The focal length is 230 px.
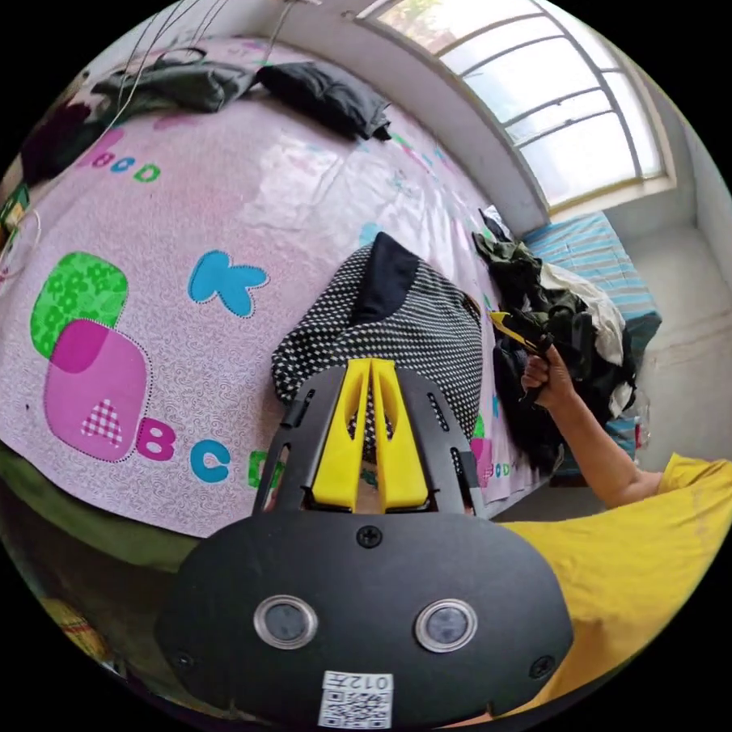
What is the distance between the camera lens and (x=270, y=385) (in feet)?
0.867

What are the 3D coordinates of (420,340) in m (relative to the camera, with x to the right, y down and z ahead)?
(0.083, -0.040, 0.340)

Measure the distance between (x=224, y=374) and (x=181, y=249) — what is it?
0.182 metres

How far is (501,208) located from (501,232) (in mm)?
816

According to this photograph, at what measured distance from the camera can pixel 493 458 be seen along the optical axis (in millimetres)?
596

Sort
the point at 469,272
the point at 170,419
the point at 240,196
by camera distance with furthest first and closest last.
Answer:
the point at 469,272 > the point at 240,196 > the point at 170,419

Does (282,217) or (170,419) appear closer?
(170,419)

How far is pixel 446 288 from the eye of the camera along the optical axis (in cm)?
42.8

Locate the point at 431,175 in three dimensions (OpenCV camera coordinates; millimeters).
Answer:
(315, -904, 832)

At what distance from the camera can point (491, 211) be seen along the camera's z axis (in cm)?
132.1

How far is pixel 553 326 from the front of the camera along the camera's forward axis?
81.5 cm

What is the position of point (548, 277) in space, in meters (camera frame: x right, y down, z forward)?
(0.977, -0.472, 0.923)

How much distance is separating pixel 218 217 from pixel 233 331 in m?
0.190

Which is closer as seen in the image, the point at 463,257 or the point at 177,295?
the point at 177,295

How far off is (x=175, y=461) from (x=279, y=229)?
35.5 centimetres

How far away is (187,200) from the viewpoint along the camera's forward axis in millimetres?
227

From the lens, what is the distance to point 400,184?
1.998ft

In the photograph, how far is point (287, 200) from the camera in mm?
336

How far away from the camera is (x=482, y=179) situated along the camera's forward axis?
151.3cm

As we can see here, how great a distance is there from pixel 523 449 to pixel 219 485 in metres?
1.066

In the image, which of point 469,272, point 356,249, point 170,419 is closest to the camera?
point 170,419

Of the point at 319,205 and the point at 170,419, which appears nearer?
the point at 170,419

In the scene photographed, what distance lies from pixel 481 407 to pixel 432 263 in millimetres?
425
